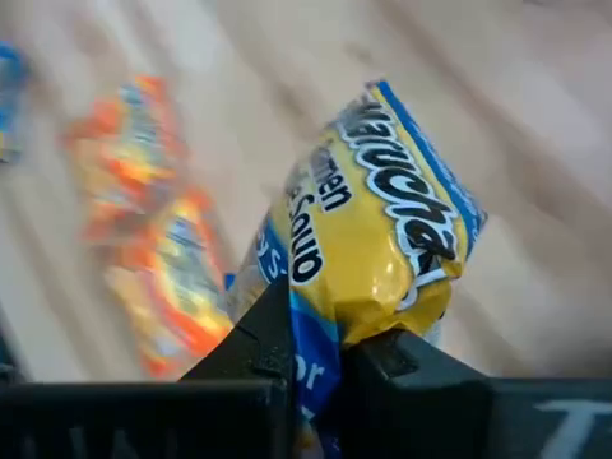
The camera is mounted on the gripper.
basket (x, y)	Not in frame.
